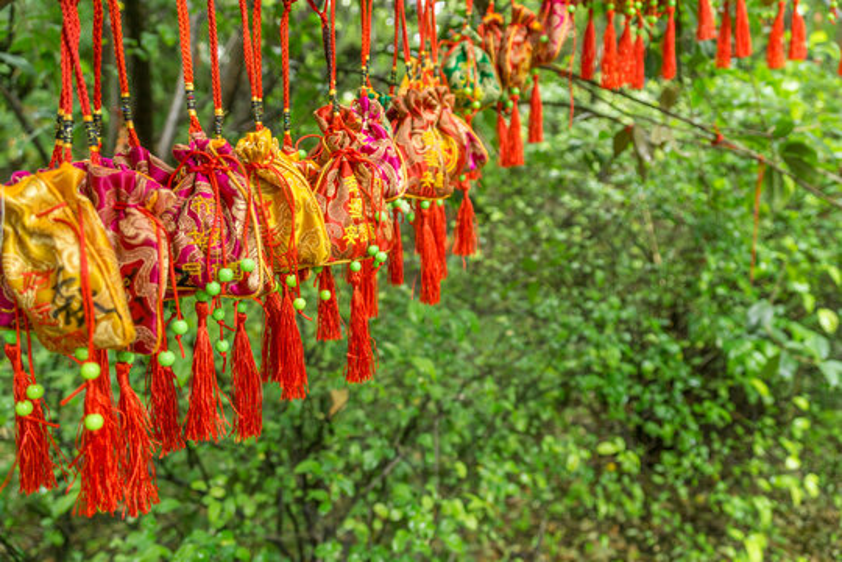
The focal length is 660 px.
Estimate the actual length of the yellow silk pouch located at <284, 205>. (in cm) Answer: ~9.3 cm
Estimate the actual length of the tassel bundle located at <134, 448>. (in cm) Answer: ~8.2 cm
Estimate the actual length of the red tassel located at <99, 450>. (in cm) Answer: ~8.5 cm
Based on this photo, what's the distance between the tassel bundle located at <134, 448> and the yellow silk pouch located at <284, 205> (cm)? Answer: ~16.9 cm
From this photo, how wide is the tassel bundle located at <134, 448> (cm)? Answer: ~1.7 cm
